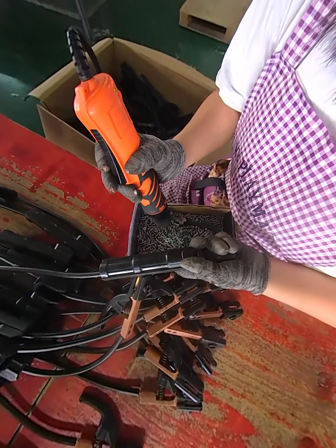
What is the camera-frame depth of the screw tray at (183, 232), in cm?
37.3
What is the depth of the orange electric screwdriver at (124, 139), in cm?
22.8
